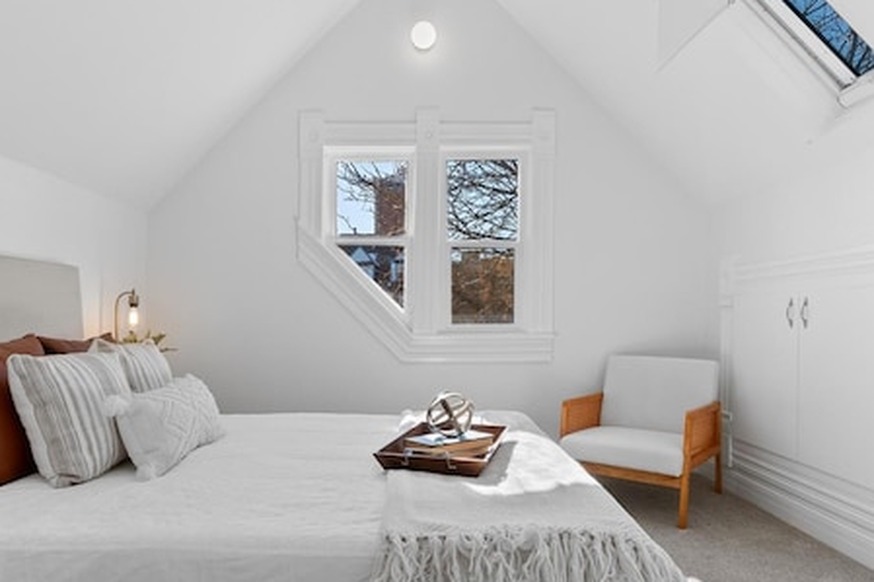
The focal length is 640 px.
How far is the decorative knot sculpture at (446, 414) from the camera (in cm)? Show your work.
Edges: (425, 414), (473, 414)
True size ≈ 17.4 cm
Size in the image = 473 − 425 = 48 px
Depth = focal length × true size ÷ size in the image = 640 × 17.4 ÷ 48 = 232.0 cm
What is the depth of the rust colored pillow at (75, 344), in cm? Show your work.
Edges: (40, 343), (114, 341)
True size ≈ 27.5 cm
Size in the image = √((114 − 40)² + (343 − 341)²) = 74 px
Depth = focal length × true size ÷ size in the image = 640 × 27.5 ÷ 74 = 237.8 cm
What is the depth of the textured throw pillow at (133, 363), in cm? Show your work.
Edges: (98, 338), (151, 390)
True size ≈ 28.9 cm
Size in the image = √((151 − 98)² + (390 − 338)²) = 74 px
Depth = focal length × true size ÷ size in the image = 640 × 28.9 ÷ 74 = 249.9 cm
